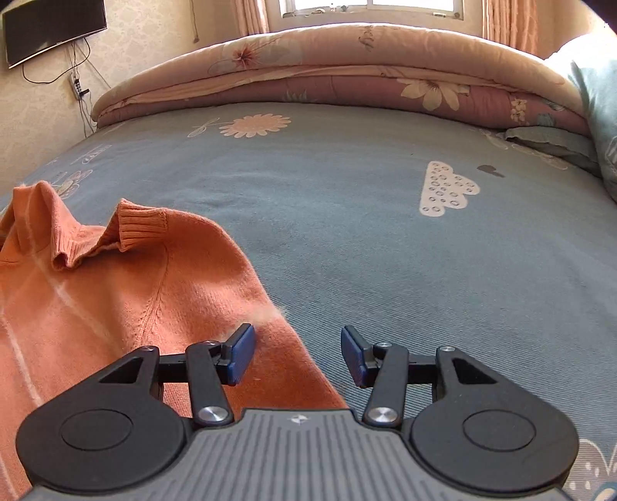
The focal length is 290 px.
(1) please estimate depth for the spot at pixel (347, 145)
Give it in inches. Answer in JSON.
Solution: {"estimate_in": 15.7}
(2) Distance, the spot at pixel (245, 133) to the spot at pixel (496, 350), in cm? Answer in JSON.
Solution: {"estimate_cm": 50.9}
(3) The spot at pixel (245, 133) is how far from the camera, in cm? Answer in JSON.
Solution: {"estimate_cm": 49.0}
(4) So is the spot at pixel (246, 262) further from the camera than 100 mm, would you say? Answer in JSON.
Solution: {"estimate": true}
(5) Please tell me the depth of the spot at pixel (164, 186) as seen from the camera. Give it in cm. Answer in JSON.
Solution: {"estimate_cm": 37.2}
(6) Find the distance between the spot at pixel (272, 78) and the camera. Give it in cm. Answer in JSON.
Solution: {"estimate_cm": 61.9}
